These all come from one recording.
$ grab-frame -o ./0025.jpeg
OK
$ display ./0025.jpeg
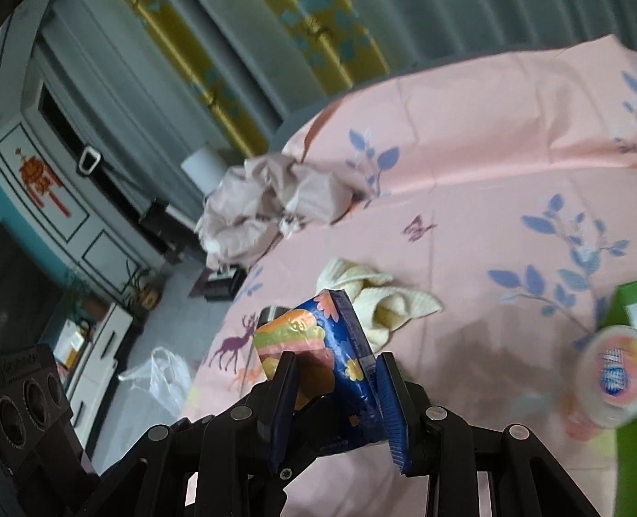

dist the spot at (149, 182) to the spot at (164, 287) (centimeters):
100.1
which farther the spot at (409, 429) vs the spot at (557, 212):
spot at (557, 212)
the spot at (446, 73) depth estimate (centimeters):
39.9
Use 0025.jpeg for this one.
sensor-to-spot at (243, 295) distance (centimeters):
53.3
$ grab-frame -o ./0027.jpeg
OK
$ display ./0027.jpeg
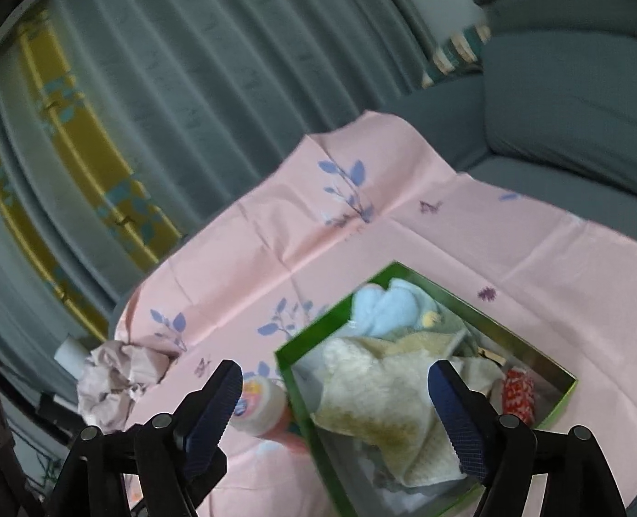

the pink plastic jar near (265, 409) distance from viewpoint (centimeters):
23.3
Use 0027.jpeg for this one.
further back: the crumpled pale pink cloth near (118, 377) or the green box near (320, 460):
crumpled pale pink cloth
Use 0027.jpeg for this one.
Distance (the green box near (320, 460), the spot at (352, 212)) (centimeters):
52.0
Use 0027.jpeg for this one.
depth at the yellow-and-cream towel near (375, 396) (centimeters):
19.4
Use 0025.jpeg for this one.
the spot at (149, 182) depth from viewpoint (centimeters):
139.9
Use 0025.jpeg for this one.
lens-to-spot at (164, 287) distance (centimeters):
208.1
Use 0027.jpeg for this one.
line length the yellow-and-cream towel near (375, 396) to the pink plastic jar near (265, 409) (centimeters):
10.8
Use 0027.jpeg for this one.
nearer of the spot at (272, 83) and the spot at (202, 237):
spot at (202, 237)
